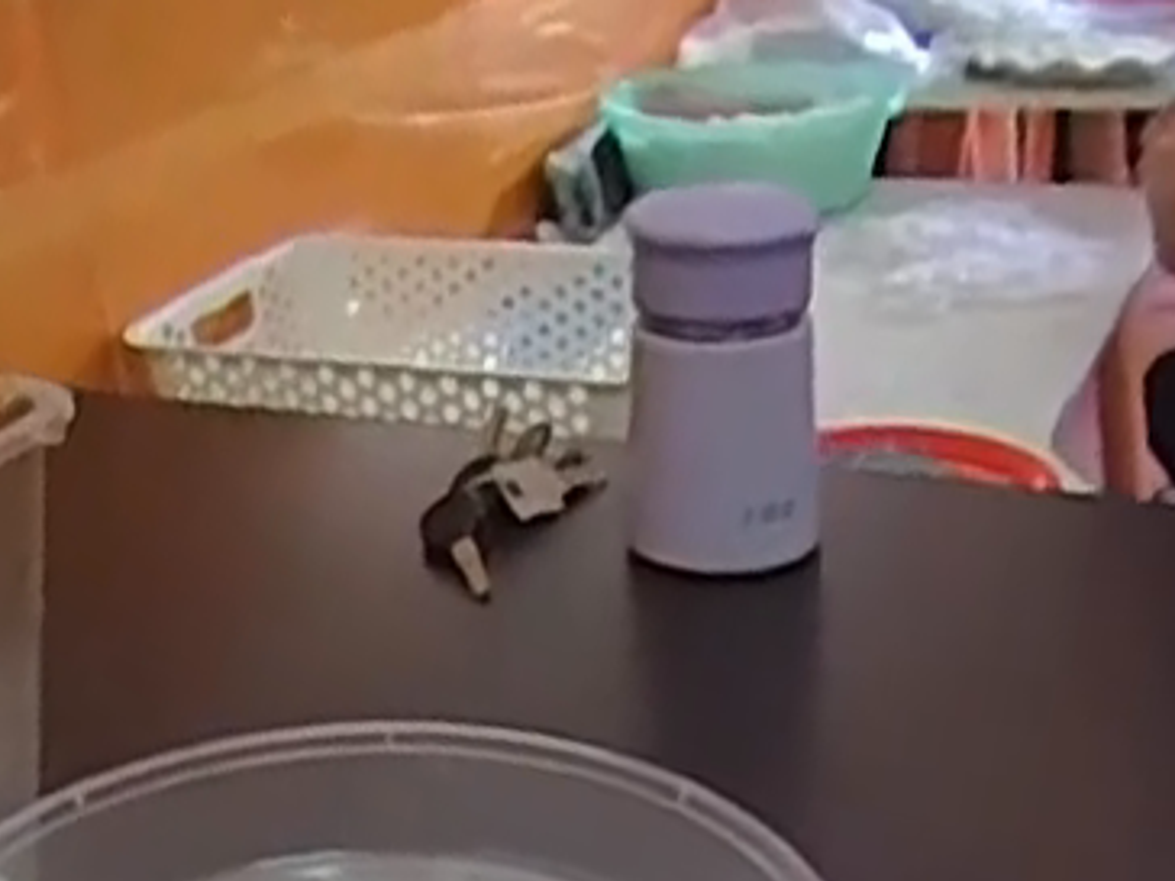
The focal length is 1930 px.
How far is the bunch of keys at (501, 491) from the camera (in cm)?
76.8
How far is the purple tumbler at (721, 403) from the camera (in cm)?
70.5
